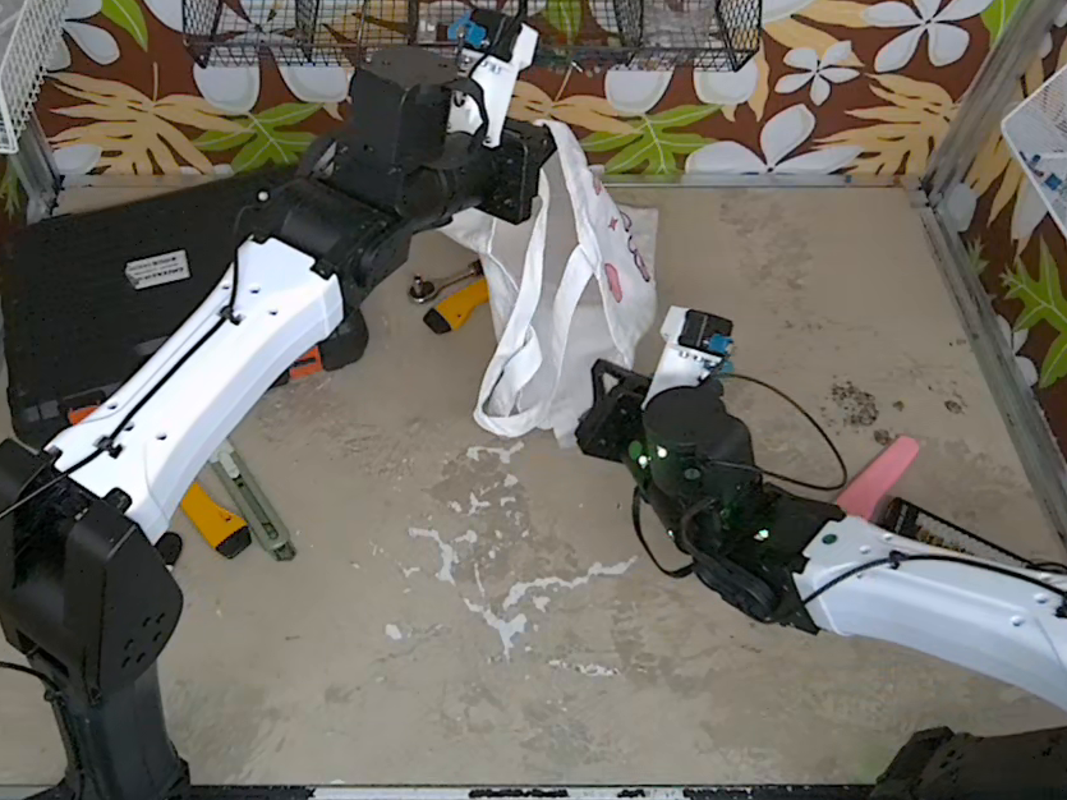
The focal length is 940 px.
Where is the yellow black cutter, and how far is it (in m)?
(229, 536), 0.910 m
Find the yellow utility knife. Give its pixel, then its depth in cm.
(455, 311), 107.3 cm
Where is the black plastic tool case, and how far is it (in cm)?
(122, 284), 103.8 cm
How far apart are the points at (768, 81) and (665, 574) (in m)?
0.677
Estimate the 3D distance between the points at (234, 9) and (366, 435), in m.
0.505
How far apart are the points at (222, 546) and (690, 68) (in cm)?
76.0
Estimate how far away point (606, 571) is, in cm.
90.7
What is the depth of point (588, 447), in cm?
76.0
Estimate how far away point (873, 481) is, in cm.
95.5
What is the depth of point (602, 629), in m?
0.874
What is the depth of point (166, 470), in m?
0.477
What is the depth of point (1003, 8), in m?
1.072
